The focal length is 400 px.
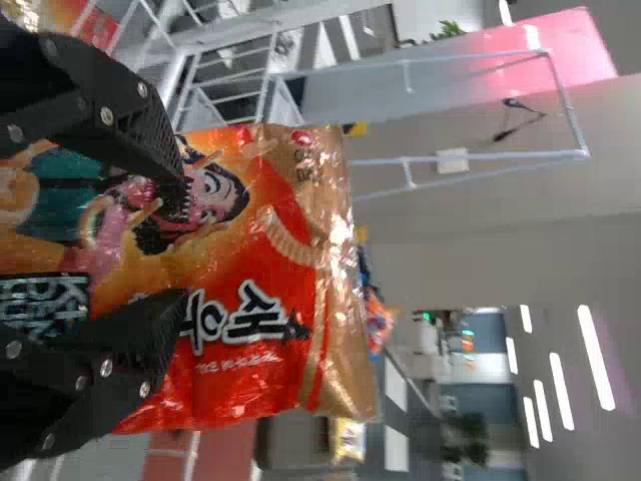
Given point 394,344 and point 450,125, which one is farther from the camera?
point 394,344

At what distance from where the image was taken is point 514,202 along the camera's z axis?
1.45 m

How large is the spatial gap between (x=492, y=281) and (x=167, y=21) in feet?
6.28

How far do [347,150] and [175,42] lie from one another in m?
1.58

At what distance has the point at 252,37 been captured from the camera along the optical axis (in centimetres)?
35.2

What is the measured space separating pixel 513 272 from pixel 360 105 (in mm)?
1088

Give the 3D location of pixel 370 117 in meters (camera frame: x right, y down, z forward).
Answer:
(0.223, -0.597, 1.951)

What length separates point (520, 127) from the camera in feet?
5.16

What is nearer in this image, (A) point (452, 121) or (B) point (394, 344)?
(A) point (452, 121)

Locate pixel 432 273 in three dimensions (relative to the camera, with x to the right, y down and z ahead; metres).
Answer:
(0.471, 0.154, 1.738)

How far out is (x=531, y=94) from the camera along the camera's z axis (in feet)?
5.37

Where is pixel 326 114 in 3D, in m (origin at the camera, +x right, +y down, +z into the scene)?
(0.005, -0.653, 2.084)

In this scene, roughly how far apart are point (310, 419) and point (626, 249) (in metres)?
1.32

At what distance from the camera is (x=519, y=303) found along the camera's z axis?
1910 mm

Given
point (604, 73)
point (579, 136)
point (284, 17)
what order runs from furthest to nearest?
point (604, 73) > point (579, 136) > point (284, 17)

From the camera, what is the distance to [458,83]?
1826 mm

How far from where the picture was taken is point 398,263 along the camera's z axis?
1.70 meters

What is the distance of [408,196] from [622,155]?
0.76 metres

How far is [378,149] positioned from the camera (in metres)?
1.83

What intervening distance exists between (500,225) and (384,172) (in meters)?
0.54

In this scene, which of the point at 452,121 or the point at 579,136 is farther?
the point at 452,121

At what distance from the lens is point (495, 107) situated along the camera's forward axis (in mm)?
1670

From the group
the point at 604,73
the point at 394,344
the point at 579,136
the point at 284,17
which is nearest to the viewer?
the point at 284,17
